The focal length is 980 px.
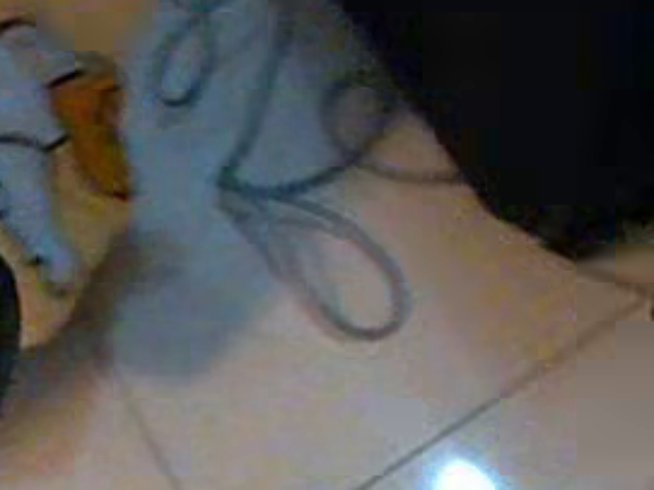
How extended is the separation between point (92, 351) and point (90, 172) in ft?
0.557

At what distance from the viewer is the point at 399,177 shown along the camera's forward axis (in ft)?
2.749

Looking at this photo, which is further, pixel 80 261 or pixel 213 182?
pixel 213 182

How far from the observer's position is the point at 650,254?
80.1 cm

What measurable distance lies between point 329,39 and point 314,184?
152 mm

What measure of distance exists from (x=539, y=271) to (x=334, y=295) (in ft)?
0.540

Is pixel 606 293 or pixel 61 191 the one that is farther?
pixel 606 293

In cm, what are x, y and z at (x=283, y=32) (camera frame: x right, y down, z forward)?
(-4.2, -19.9, 91.1)

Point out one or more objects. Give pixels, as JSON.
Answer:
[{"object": "grey cable", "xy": [278, 189]}]

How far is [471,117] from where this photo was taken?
776mm

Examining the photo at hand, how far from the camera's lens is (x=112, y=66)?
2.113ft

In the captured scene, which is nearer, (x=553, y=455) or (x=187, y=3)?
(x=553, y=455)

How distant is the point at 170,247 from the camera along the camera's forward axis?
2.676 feet

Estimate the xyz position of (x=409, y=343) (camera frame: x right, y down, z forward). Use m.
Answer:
(0.062, 0.076, 0.765)

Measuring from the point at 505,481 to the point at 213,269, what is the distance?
0.280 m

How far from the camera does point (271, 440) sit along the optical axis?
729 mm

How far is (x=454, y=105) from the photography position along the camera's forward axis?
787 mm

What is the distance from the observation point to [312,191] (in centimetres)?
83.7
